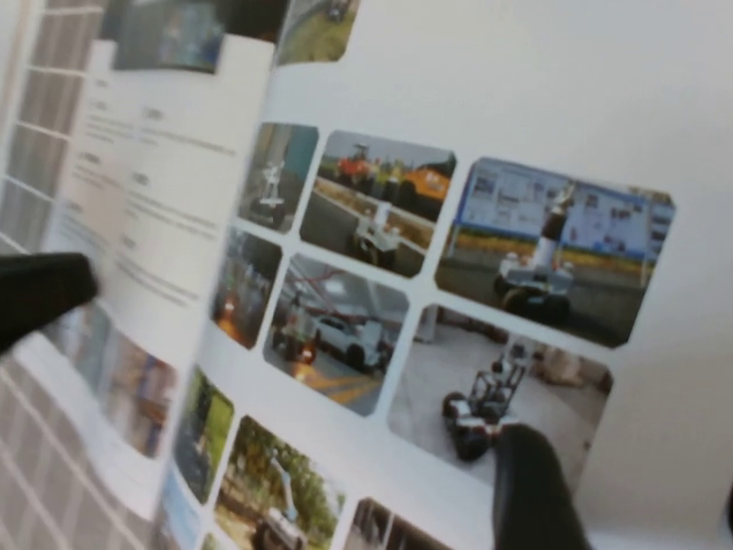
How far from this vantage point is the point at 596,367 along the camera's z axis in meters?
0.132

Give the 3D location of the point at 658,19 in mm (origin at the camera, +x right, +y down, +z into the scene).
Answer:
(56, -49, 135)

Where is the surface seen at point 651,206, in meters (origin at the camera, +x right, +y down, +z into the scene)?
(0.053, -0.013, 0.130)

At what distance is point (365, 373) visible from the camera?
16.0 cm

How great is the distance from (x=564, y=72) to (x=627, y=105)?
0.016 metres

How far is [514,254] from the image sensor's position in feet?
0.473

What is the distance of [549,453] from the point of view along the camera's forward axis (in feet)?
0.338

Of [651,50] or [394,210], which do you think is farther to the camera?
[394,210]

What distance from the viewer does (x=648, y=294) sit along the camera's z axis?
0.128 m

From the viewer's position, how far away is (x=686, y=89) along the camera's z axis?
0.130 m

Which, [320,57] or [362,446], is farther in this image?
[320,57]

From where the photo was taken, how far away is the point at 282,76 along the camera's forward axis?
0.662ft

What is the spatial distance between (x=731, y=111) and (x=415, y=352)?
0.076m

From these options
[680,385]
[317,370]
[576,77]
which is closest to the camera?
[680,385]

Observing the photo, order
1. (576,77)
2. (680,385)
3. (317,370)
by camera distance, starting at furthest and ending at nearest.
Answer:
(317,370) > (576,77) > (680,385)

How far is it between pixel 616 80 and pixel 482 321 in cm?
5.4

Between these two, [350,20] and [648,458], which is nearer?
[648,458]

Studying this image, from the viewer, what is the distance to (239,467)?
0.597 feet

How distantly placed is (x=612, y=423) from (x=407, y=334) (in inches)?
1.84

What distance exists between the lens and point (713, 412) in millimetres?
119

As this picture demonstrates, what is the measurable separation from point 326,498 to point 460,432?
0.125ft

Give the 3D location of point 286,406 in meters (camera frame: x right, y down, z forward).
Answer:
(-0.020, 0.033, 0.174)

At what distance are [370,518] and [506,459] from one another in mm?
62
